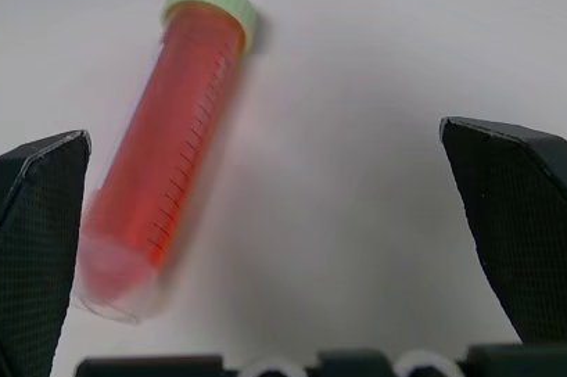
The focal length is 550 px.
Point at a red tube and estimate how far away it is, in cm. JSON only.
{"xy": [178, 157], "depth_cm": 16.5}
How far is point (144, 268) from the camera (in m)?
0.15
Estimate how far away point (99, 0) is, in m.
0.23
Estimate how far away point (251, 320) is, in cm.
16.2
